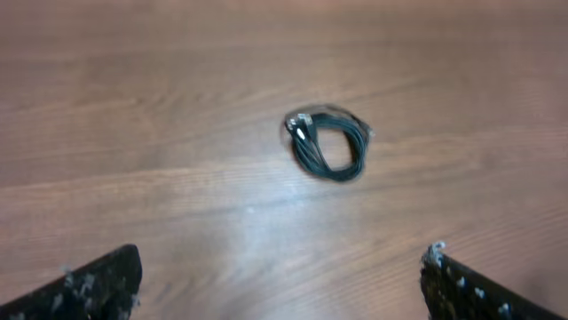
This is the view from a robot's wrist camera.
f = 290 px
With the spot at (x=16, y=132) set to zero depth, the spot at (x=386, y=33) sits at 6.9 in.
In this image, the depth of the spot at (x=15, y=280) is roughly 14.4 in.
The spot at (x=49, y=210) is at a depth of 15.6 in.
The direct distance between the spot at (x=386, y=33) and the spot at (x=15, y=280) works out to 28.6 in.
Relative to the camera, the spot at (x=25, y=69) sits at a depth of 17.5 in.
